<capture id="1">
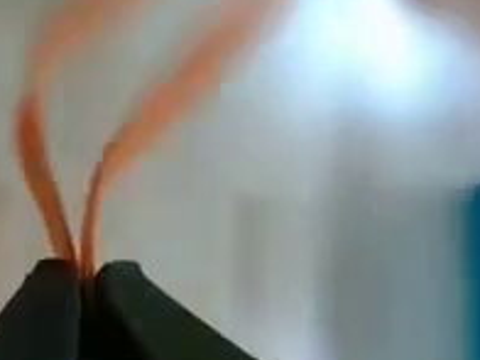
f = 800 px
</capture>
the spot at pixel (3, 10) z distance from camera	22.7 centimeters
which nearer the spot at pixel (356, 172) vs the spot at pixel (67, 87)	the spot at pixel (67, 87)
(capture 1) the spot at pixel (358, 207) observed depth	32.8 centimeters
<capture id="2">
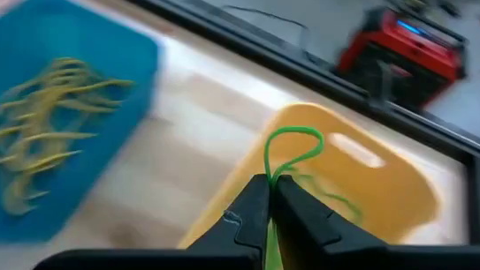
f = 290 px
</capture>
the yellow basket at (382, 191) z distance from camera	24.3 centimeters
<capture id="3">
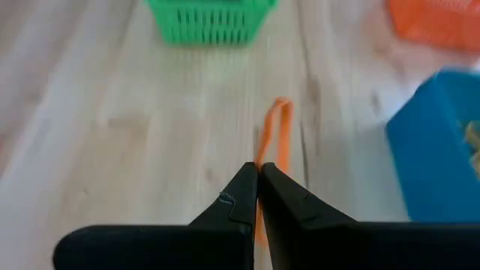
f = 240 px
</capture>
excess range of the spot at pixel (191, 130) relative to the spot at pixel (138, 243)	17.1 centimeters
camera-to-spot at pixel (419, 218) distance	19.0 centimeters
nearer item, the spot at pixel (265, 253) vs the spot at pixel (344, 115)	the spot at pixel (265, 253)
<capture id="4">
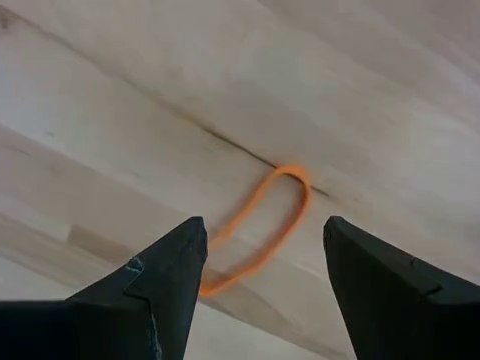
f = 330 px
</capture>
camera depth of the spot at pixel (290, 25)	11.8 centimeters
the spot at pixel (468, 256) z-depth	15.1 centimeters
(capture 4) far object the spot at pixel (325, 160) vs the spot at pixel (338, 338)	the spot at pixel (338, 338)
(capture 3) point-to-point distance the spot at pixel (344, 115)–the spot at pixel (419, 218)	10.4 centimeters
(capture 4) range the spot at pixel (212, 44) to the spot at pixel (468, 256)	14.9 centimeters
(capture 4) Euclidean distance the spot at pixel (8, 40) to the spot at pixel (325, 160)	13.7 centimeters
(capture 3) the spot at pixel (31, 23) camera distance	23.0 centimeters
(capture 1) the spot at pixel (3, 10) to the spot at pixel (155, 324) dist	16.7 centimeters
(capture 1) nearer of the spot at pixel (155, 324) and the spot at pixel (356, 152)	the spot at pixel (155, 324)
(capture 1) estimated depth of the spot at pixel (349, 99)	33.4 centimeters
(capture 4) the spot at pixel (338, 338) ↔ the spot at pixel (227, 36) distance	16.2 centimeters
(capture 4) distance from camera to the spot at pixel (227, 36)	12.2 centimeters
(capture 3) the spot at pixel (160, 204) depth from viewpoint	17.6 centimeters
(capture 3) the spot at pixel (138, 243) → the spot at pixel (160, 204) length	15.2 centimeters
